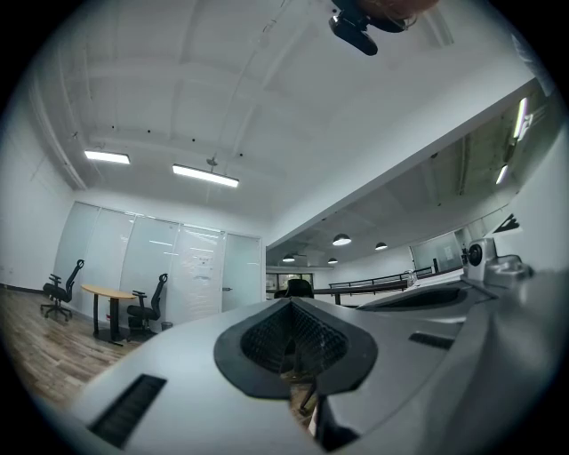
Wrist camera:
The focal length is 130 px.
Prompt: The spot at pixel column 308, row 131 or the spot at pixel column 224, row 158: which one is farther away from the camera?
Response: The spot at pixel column 224, row 158.

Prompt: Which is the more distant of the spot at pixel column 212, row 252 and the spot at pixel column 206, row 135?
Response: The spot at pixel column 212, row 252.

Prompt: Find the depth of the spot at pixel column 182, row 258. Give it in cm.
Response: 238 cm.

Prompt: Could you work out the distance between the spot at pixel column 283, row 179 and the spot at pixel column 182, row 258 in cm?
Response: 292 cm.

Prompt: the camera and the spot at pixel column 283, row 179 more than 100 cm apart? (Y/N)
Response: Y.

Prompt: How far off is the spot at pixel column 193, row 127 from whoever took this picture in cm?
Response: 183 cm.

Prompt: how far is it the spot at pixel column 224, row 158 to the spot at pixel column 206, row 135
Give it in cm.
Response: 62 cm.

